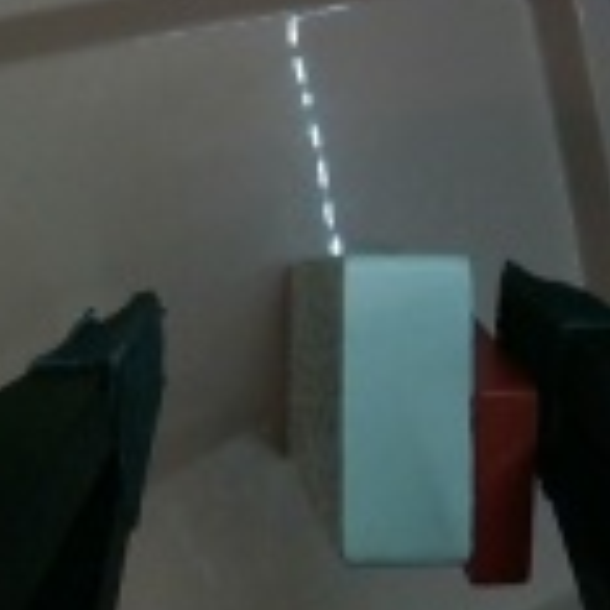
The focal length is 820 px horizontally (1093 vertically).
Query: quick check: pixel column 65, row 112 or pixel column 576, row 106 closer to cam?
Result: pixel column 65, row 112
Query: quick check: pixel column 513, row 153 or the pink plate at column 39, row 164 closer to cam?
Result: the pink plate at column 39, row 164
Query: Can you tell how far pixel column 18, row 169 is from the camera (centimetres)?
Result: 20.7cm
Query: What's the range from the camera to pixel column 268, row 435 (centimetres)?
Result: 22.8cm
Query: Can you tell how far pixel column 289, row 28 is from the camera (centimetres)?
Result: 22.9cm
Query: I'd like the distance from the camera to pixel column 179, row 508. [centimetres]
Result: 22.1cm
Query: What is the distance between pixel column 576, row 106 and the pink plate at column 39, row 164, measured point to point (centimetres)?
Result: 15.9cm
